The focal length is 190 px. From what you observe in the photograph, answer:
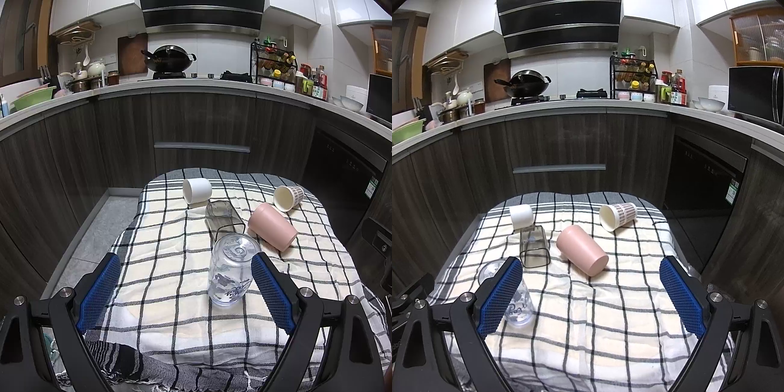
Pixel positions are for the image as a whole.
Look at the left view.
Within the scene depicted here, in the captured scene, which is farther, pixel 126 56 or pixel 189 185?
pixel 126 56

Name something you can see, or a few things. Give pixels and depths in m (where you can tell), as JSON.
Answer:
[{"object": "smoky square cup", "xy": [222, 218], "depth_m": 0.392}, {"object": "clear plastic cup", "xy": [230, 271]}, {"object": "white cup", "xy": [197, 190], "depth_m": 0.483}, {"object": "checked cloth", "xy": [164, 271], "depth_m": 0.333}, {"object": "patterned paper cup", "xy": [288, 196], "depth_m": 0.477}, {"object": "pink cup", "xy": [272, 226], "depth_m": 0.376}]

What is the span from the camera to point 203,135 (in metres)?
1.066

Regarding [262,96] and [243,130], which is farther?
[243,130]

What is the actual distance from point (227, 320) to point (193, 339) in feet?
0.212

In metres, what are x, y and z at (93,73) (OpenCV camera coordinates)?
(-0.840, -1.048, 1.123)

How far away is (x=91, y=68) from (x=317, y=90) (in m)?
1.699

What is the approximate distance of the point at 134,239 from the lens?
0.400 metres

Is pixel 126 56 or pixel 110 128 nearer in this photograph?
pixel 110 128

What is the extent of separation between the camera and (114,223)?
1130 mm

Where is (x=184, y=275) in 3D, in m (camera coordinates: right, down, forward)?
(-0.021, 0.151, 0.328)

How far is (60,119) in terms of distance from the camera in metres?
0.675

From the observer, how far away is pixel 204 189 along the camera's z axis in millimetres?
493

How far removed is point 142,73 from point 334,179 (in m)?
1.601

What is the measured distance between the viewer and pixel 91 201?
107.9cm

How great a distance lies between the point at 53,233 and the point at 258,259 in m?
0.944

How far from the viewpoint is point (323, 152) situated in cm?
86.3

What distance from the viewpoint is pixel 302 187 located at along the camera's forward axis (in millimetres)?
624
